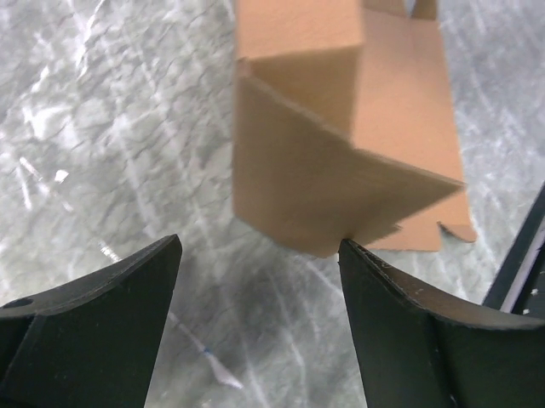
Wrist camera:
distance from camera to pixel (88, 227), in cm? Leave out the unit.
17.9
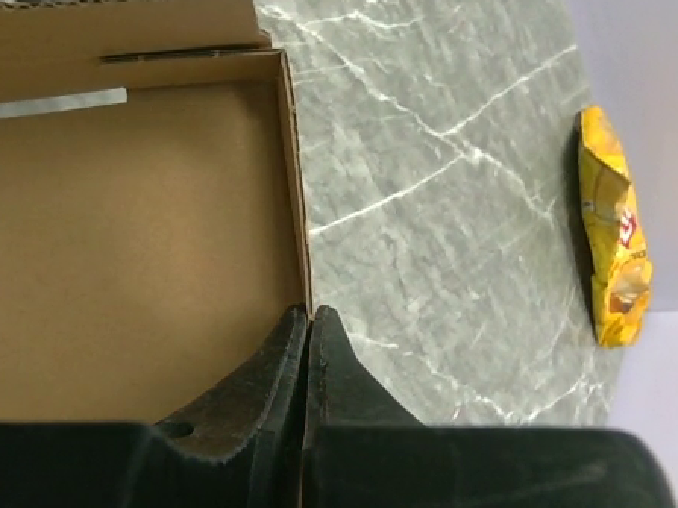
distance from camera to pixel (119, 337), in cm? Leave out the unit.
15.3
